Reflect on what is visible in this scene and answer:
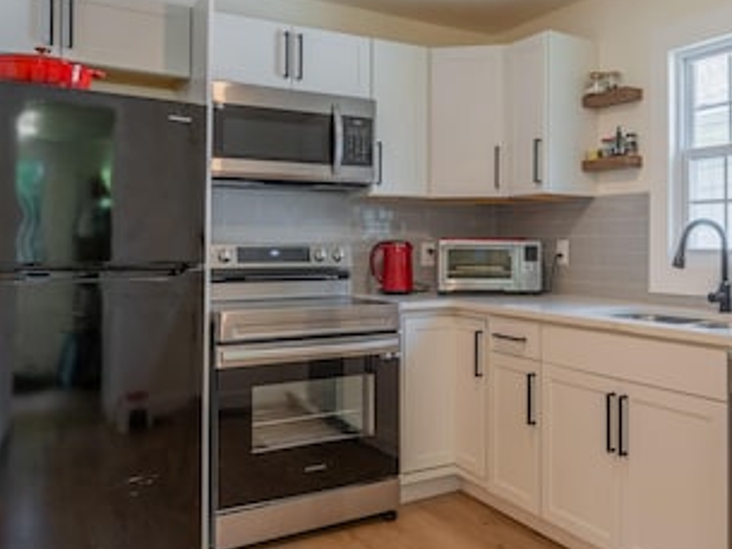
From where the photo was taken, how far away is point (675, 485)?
2179 millimetres

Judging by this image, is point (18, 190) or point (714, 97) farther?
point (714, 97)

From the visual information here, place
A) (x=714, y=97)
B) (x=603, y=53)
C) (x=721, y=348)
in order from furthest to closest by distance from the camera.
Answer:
(x=603, y=53), (x=714, y=97), (x=721, y=348)

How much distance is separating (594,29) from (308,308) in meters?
1.94

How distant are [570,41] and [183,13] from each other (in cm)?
171

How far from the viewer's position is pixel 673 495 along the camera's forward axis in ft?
7.18

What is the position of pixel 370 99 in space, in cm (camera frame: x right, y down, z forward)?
(4, -83, 352)

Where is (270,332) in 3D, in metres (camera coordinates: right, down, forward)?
(-0.34, 0.22, 2.93)

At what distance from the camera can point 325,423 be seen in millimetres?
3081

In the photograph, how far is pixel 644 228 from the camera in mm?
3125

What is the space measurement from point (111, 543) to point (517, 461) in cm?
147

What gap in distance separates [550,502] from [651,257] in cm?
116

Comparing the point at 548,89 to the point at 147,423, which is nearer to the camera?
the point at 147,423

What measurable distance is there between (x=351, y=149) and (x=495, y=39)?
140 cm

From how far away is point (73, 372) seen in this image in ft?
8.09

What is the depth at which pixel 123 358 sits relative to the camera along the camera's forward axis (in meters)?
2.54

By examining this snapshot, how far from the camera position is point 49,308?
2.42m

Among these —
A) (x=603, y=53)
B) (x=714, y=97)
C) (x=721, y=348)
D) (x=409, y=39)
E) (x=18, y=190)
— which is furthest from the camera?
(x=409, y=39)

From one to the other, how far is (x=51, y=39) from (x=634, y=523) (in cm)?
278

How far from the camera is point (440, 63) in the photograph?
3661 millimetres

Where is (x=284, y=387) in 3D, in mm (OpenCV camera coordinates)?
(-294, 442, 2982)

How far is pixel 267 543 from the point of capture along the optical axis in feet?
9.80
